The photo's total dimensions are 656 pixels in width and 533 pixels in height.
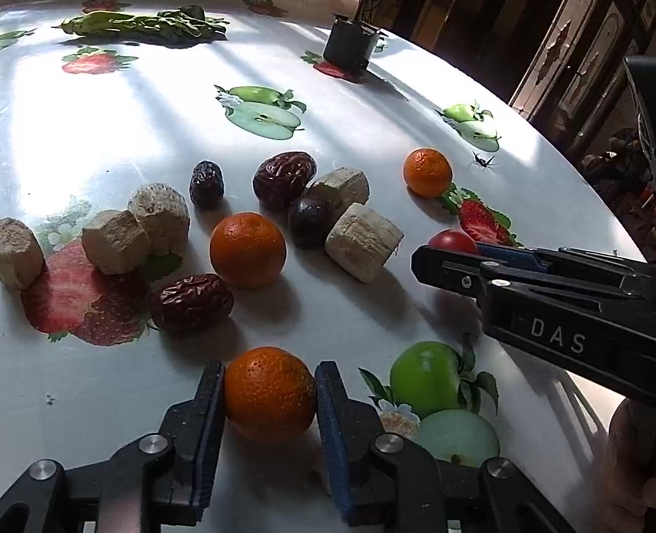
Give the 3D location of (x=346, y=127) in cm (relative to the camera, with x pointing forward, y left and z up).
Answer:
(29.4, -1.8, 11.4)

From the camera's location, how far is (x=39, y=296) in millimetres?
119

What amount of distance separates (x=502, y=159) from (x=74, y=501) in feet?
1.440

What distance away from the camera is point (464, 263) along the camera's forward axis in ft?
0.525

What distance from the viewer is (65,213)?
149mm

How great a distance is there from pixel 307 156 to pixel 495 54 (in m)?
1.564

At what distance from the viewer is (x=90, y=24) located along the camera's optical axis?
0.915 feet

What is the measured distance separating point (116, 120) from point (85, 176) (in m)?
0.064

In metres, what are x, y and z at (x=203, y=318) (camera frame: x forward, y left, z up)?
(0.130, 0.045, -0.019)

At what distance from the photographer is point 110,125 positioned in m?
0.201

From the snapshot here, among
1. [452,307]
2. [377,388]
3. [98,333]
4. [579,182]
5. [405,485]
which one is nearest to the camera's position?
[405,485]

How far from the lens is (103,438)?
0.099m

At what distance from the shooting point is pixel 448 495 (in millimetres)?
67

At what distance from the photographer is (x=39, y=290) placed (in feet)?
0.397

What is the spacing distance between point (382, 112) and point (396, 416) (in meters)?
0.292

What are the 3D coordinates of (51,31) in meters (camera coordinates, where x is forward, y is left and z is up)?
(0.289, 0.317, 0.292)

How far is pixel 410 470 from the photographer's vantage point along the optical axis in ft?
0.228

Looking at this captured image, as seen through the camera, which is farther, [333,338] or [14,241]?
[333,338]

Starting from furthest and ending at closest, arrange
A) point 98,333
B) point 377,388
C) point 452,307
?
point 452,307 > point 377,388 > point 98,333

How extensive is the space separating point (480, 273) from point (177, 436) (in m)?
0.118

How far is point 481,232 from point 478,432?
153 mm

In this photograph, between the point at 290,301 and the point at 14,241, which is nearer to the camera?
the point at 14,241

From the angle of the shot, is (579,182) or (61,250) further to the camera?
(579,182)
